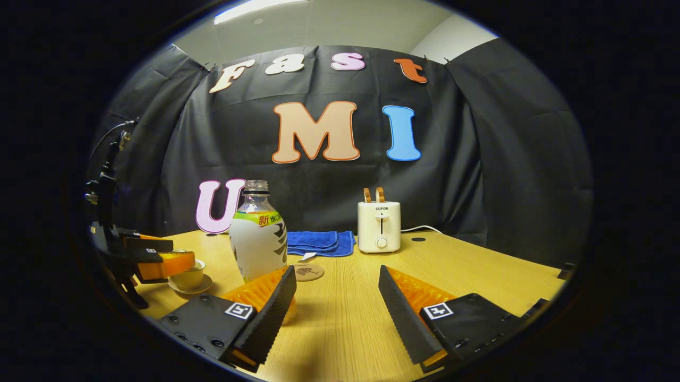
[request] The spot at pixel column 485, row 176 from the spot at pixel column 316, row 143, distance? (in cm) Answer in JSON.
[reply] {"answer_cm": 77.2}
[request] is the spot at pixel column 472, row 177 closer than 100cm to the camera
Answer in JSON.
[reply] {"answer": true}
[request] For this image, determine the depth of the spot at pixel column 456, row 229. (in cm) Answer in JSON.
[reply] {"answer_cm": 63.8}
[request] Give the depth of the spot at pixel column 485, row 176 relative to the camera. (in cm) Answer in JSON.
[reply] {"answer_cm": 55.8}
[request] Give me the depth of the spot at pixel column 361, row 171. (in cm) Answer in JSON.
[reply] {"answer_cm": 66.6}
